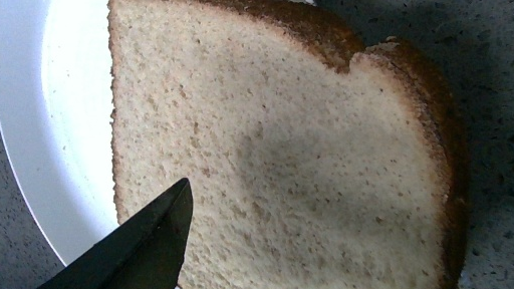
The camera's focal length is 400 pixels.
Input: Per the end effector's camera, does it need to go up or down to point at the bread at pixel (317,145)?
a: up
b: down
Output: a
